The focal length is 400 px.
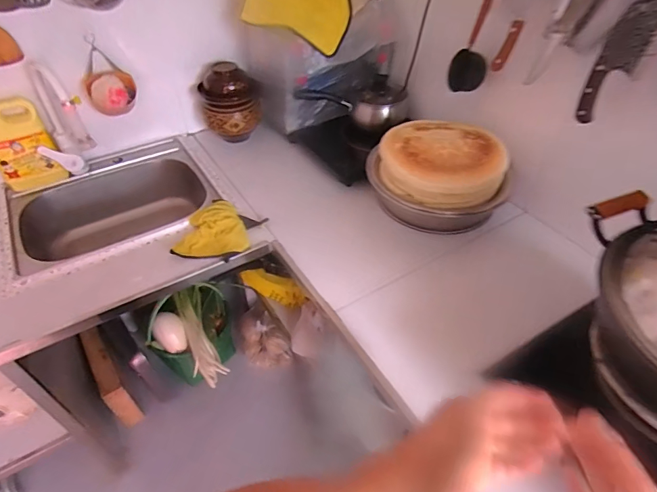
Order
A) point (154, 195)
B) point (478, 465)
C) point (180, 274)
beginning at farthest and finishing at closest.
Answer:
1. point (154, 195)
2. point (180, 274)
3. point (478, 465)

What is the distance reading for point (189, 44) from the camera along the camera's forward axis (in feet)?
3.858

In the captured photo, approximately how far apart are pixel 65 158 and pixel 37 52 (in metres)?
0.250

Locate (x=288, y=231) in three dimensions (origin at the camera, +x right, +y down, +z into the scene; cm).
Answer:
(-10.1, -3.7, 100.8)

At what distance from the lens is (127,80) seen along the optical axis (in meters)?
1.048

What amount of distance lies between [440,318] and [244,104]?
818mm

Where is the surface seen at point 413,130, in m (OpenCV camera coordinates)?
(0.205, -0.279, 0.988)

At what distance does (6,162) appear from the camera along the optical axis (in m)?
0.976

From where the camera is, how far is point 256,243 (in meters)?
0.963

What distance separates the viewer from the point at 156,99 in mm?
1195

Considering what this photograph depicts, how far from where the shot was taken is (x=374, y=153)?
1.002 meters

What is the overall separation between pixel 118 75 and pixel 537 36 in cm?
96.7

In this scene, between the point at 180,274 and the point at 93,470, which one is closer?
the point at 180,274

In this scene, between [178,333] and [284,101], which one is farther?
[178,333]

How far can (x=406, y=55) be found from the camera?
1.175 meters

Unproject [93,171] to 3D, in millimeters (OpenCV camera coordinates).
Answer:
(-663, -210, 1124)

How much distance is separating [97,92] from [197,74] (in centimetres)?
31.3

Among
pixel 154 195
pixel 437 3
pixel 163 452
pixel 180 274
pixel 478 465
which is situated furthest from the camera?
pixel 163 452

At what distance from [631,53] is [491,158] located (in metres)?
0.285

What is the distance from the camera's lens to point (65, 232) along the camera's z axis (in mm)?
1131

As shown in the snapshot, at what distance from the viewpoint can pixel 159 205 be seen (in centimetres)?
127.6

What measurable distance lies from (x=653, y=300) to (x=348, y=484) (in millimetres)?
454

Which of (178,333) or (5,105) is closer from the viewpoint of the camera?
(5,105)
